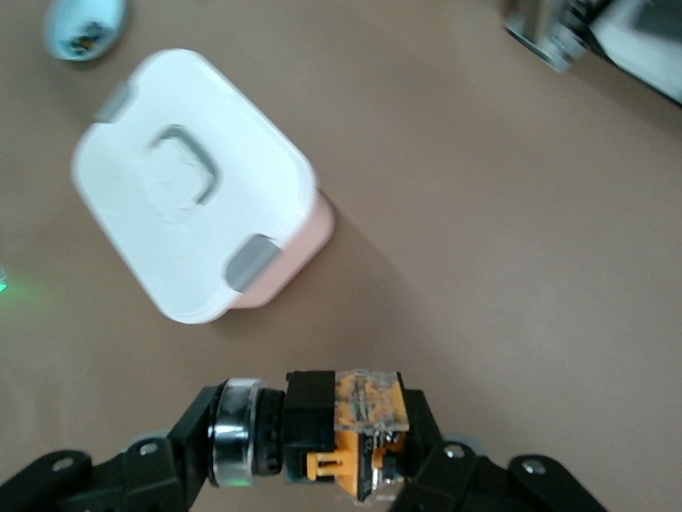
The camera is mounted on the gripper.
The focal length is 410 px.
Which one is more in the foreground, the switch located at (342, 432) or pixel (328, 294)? The switch located at (342, 432).
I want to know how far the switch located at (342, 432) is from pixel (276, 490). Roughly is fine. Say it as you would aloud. Forty-nine centimetres.
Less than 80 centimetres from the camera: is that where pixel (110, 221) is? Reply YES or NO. YES.
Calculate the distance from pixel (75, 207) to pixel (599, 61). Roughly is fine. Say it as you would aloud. Eighty-six centimetres.
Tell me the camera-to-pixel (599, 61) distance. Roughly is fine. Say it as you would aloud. Fifty centimetres.
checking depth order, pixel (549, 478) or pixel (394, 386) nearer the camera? Pixel (549, 478).
